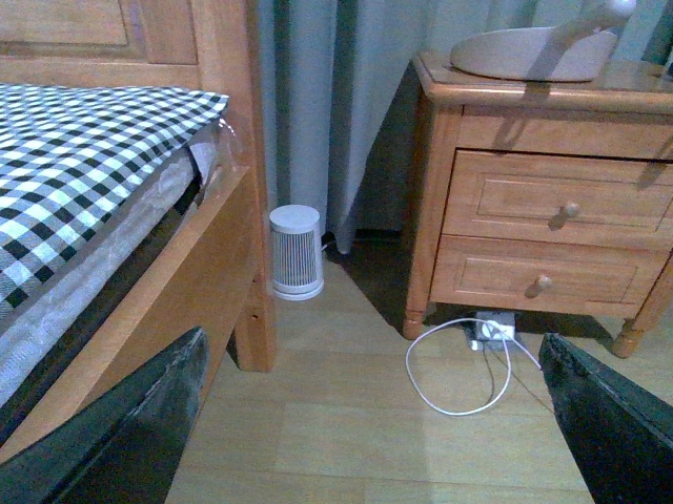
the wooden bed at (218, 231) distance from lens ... 0.436 metres
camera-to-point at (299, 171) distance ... 0.908 metres
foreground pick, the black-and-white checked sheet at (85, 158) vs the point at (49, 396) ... The point at (49, 396)
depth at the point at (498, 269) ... 0.718 metres
